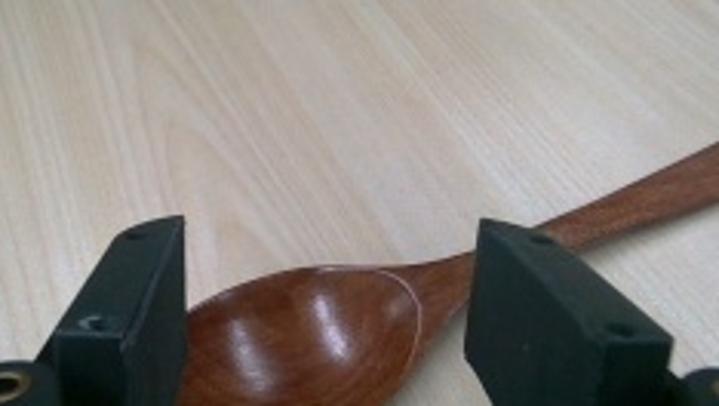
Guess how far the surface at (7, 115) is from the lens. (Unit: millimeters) ~210 millimeters
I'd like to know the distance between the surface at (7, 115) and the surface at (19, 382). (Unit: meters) ~0.175 meters
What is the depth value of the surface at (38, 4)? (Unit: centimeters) ~24.2 centimeters
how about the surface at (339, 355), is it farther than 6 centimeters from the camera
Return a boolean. true
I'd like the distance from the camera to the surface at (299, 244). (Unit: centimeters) ~17.7 centimeters
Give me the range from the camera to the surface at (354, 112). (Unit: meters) ~0.201 meters
